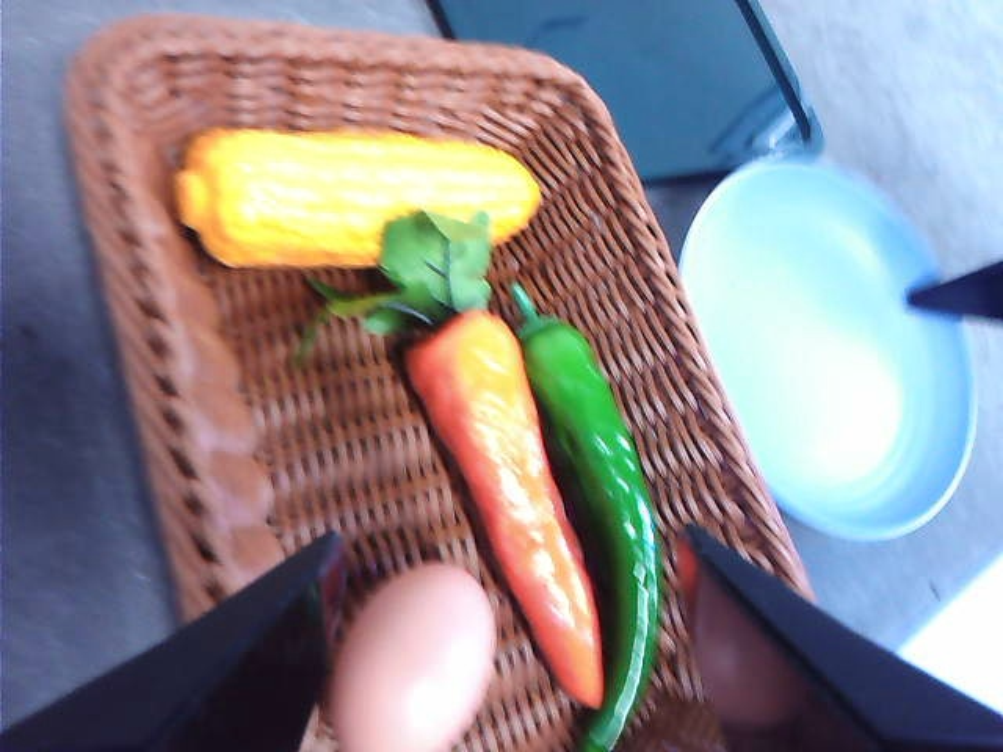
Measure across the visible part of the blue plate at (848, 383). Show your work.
Physical span ≈ 21.6 cm
Opposite edges: (761, 162), (914, 528)
Span in the image = √((914 − 761)² + (528 − 162)²) = 397 px
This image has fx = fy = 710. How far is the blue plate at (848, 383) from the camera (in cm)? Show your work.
Depth = focal length × physical span ÷ span in the image = 710 × 21.6 ÷ 397 = 38.6 cm
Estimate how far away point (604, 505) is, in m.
0.265
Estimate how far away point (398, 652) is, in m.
0.199
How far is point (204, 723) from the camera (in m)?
0.078
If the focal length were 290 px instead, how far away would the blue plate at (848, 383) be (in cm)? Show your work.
Depth = focal length × physical span ÷ span in the image = 290 × 21.6 ÷ 397 = 15.8 cm
